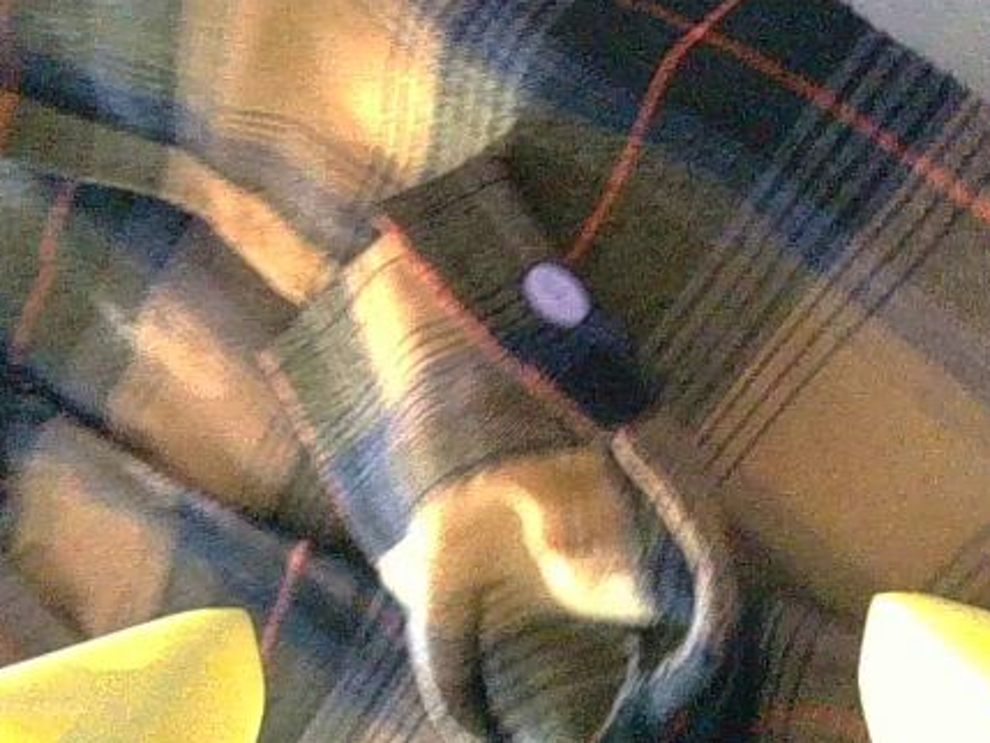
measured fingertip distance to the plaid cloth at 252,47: 13.0 cm
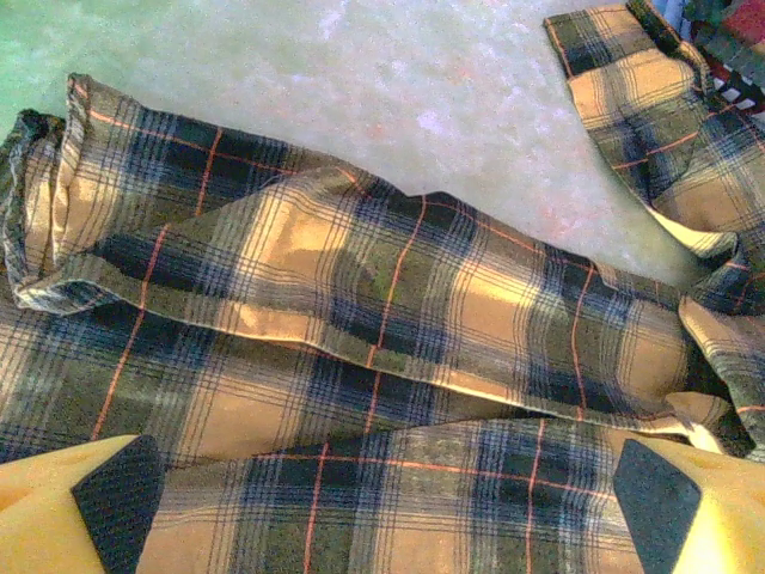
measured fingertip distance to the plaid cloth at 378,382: 17.9 cm
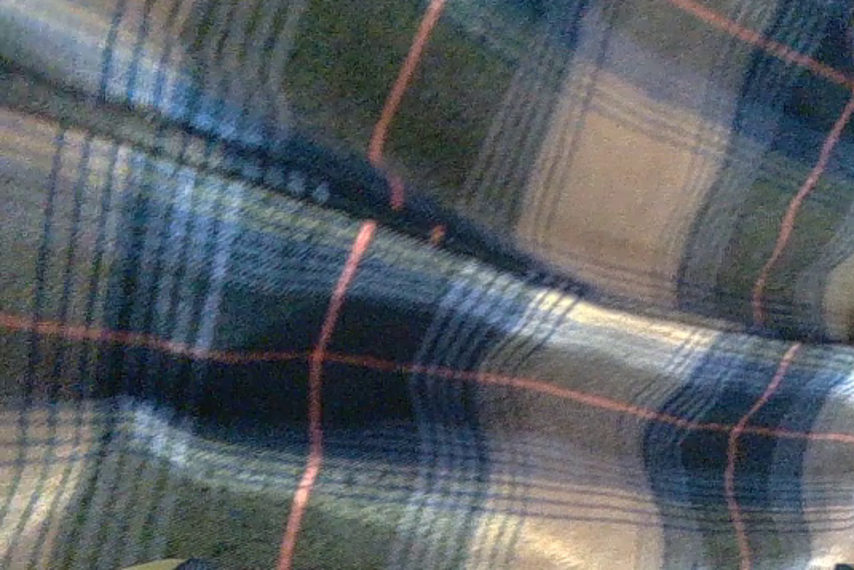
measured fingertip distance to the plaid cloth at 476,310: 6.7 cm
